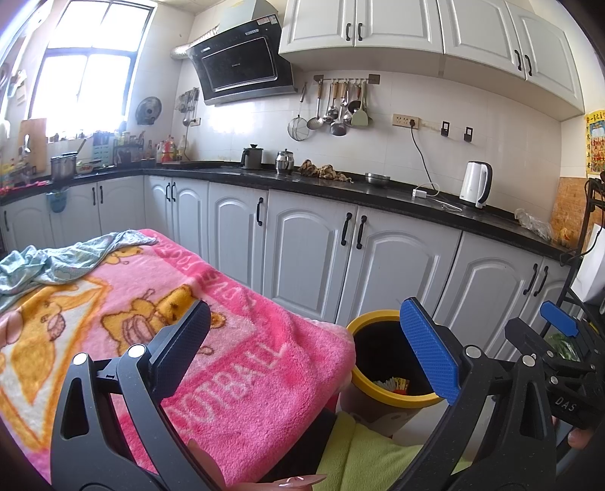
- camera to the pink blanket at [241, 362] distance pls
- Around 29 centimetres.
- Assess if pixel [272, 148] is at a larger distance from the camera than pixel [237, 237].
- yes
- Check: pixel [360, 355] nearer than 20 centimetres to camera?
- no
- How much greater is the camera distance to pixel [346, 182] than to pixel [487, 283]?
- About 53 centimetres further away.
